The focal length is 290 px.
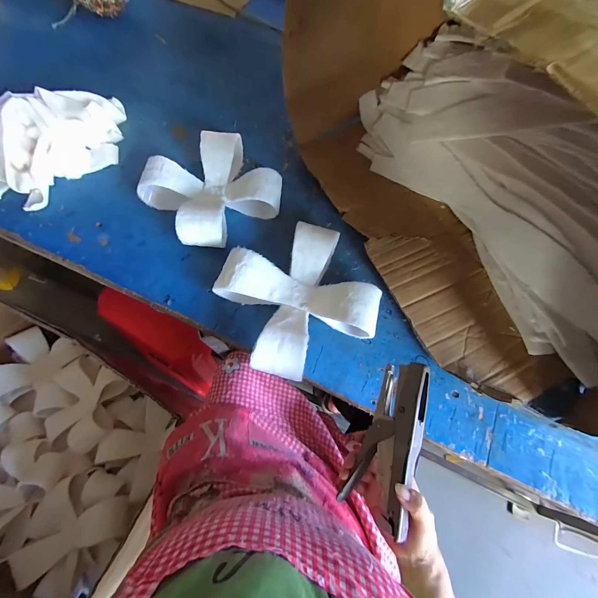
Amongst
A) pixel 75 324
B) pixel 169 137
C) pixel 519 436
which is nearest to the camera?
pixel 519 436

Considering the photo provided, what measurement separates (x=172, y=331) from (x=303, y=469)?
0.443 m

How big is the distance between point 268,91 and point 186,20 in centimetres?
38.5

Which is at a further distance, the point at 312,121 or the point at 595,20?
the point at 312,121

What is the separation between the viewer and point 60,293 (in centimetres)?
102.4

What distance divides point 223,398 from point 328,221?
0.401 metres

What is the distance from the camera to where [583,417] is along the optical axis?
0.433 m

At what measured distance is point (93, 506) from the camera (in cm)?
67.1

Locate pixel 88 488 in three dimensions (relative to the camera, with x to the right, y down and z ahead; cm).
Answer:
(-50.5, 45.6, 68.9)

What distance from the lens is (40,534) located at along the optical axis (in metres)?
0.685

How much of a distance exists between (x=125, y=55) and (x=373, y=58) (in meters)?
0.675

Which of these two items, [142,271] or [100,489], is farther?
[100,489]

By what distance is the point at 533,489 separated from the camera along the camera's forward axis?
0.415 metres

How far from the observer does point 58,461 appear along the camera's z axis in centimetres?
72.9

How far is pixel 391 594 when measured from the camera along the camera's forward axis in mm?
236

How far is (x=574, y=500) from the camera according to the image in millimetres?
414

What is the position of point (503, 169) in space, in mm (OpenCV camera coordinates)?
(374, -237, 525)

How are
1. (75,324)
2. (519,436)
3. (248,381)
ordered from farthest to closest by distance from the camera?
(75,324)
(248,381)
(519,436)

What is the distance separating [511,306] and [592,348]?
12.6 centimetres

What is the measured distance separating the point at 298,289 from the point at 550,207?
0.446 m

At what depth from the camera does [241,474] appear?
428mm

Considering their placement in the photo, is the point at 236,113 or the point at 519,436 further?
the point at 236,113

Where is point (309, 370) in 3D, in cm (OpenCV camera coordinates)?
(1.8, 11.6, 46.6)
